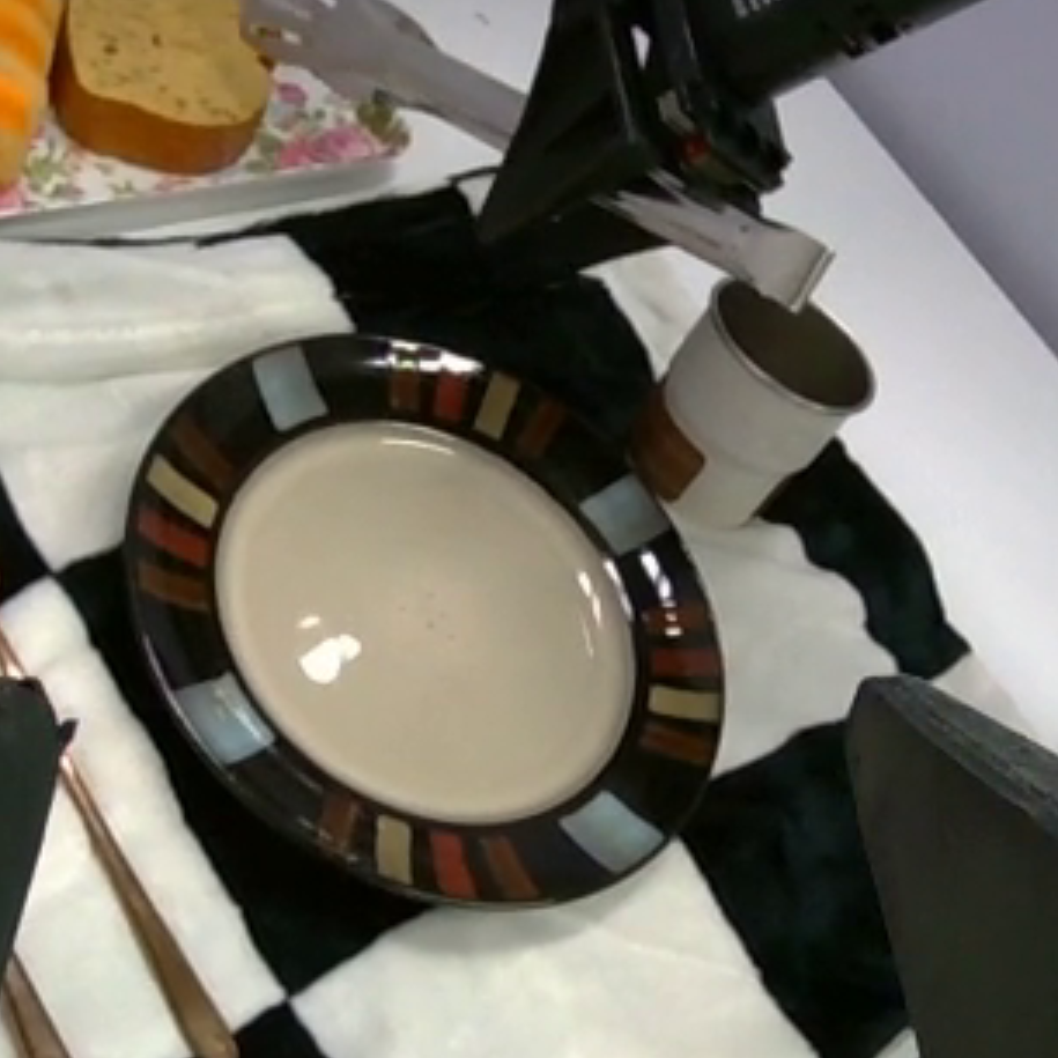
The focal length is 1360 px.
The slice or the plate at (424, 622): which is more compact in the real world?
The slice.

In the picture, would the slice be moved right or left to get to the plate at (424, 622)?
Right.

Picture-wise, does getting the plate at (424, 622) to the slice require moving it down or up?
Up.

